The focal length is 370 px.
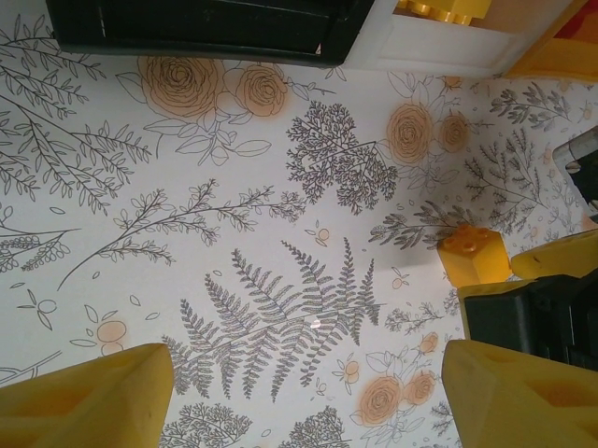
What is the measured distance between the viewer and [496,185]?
0.293 meters

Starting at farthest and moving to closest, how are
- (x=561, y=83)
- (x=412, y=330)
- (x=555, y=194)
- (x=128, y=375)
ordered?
1. (x=555, y=194)
2. (x=561, y=83)
3. (x=412, y=330)
4. (x=128, y=375)

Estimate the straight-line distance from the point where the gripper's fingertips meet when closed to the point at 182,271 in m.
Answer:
0.116

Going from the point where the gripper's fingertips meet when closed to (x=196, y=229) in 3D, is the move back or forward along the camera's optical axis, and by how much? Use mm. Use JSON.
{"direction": "forward", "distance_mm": 96}

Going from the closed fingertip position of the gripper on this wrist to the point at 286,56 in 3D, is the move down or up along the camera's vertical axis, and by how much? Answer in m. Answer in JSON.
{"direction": "up", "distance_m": 0.105}

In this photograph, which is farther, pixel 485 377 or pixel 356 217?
pixel 356 217

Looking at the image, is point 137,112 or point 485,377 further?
point 137,112

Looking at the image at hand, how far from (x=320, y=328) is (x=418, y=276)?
8.6 centimetres

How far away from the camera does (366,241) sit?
242 mm

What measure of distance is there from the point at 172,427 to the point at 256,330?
0.069 metres

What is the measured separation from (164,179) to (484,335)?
0.187 m

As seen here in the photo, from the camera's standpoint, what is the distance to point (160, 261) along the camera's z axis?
184 millimetres

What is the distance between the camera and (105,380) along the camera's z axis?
7.1cm

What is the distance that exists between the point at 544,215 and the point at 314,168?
0.802 ft

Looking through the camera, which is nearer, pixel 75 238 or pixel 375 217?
pixel 75 238

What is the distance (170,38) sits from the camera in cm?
12.9

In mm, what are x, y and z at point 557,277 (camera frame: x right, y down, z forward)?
(122, 25, 172)

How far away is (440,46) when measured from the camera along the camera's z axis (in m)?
0.185

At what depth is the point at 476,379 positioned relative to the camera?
0.256 feet

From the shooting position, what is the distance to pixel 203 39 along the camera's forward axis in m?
0.133

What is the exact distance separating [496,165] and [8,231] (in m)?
0.316

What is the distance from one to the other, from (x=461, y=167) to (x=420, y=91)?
2.66 inches

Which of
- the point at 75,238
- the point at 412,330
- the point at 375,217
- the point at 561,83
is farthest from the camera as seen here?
the point at 561,83

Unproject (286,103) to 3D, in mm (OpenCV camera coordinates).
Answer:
(-9, -67, 201)

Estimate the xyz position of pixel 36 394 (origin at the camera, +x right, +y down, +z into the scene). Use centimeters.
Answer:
(-5.0, 3.2, 6.8)

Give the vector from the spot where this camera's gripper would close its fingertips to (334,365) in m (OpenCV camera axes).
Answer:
(0.020, 0.061, 0.152)

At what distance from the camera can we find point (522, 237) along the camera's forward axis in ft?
1.051
